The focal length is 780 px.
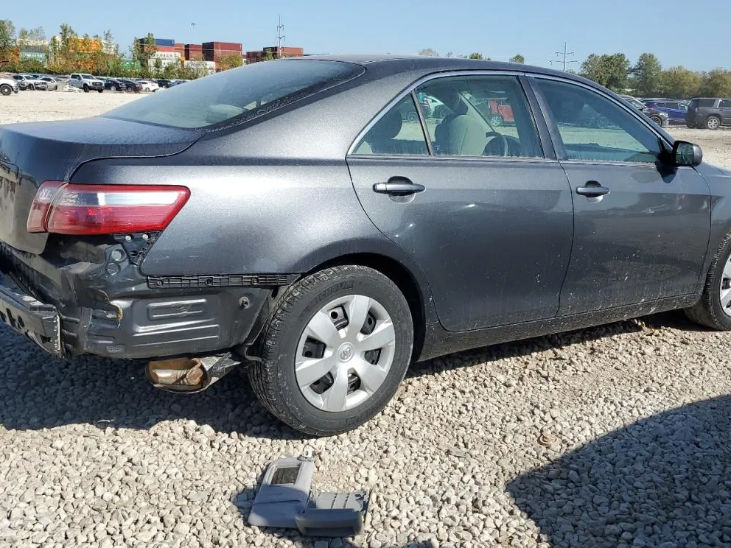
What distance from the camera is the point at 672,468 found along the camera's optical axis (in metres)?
3.34

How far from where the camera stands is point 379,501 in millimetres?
3092

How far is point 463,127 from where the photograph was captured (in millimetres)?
3916

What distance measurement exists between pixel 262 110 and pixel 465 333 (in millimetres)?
1481

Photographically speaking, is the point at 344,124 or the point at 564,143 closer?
the point at 344,124

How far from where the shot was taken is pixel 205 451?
346cm

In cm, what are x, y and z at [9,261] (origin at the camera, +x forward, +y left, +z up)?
(363, 164, 6)

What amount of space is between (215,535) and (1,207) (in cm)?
177

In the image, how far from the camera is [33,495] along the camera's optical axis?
3073mm

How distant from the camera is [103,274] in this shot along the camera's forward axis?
2.95 metres

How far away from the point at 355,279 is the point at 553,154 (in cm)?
145

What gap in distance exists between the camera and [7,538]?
280cm

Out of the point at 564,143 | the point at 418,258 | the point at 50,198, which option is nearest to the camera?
the point at 50,198

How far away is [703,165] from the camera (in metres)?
4.89

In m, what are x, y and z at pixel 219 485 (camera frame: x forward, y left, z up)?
(3.18, 0.59, -0.86)

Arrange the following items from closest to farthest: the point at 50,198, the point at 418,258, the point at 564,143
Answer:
the point at 50,198 < the point at 418,258 < the point at 564,143

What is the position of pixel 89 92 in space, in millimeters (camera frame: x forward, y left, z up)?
(66580, 23514, 15498)

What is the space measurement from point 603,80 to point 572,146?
74.5 metres

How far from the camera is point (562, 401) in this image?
13.2 feet

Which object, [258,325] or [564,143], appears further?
[564,143]

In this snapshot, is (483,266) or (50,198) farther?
(483,266)

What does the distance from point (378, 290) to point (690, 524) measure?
1563mm

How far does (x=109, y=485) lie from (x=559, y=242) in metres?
2.44
